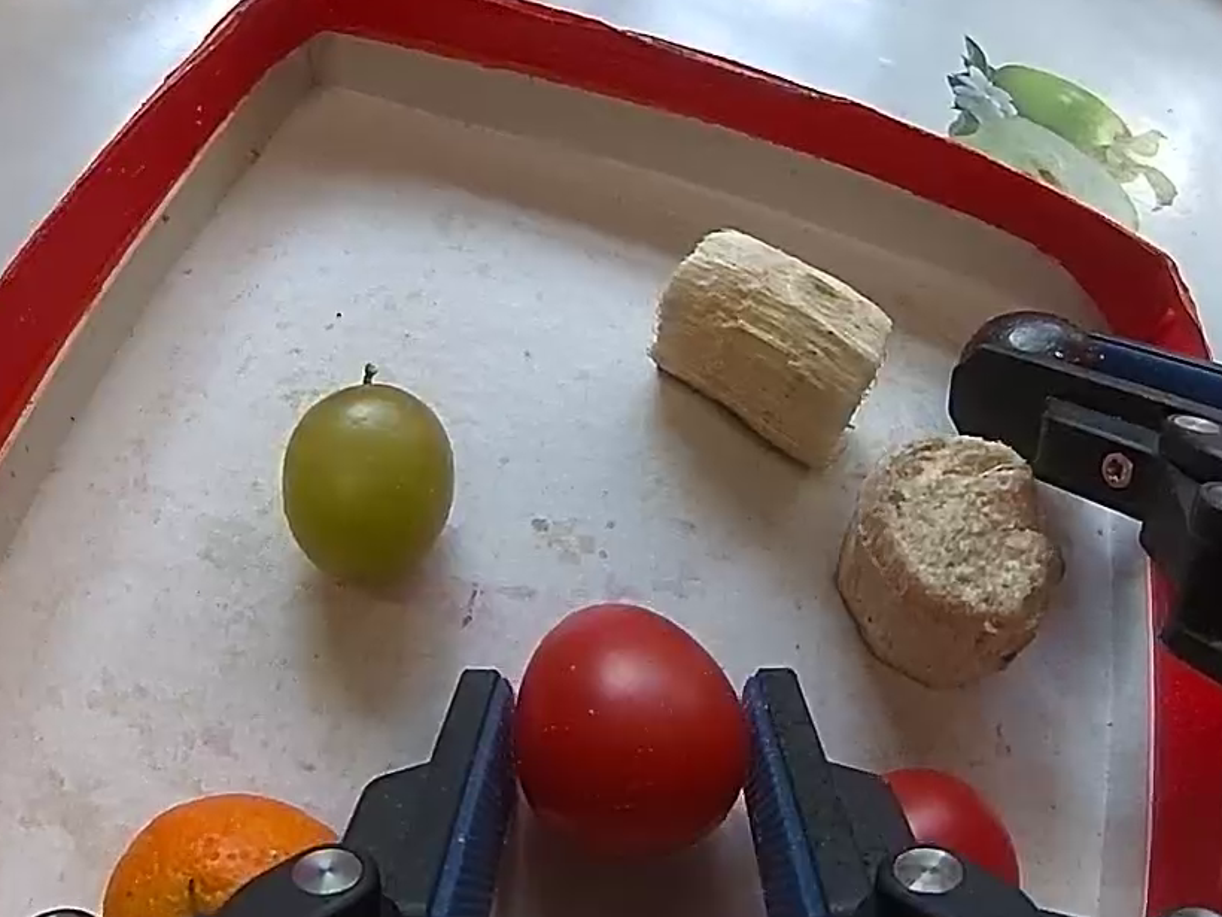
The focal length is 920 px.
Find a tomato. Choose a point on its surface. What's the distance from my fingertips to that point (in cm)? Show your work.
Where the fingertips would meet: at (622, 699), depth ≈ 13.1 cm
Tomato: at (634, 749), depth ≈ 10.2 cm
Forward = object depth − fingertip depth = 10.2 − 13.1 = -2.9 cm
Right of the fingertips ≈ 0.1 cm
Down from the fingertips ≈ -0.2 cm
Distance = √(forward² + right² + down²) = √((-2.9)² + 0.1² + (-0.2)²) = 2.9 cm
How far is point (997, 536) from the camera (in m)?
0.127
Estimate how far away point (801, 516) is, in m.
0.155
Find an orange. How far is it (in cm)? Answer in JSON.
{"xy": [203, 850], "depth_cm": 8.7}
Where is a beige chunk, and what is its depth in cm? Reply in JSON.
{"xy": [948, 567], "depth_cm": 12.4}
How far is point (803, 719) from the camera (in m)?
0.106
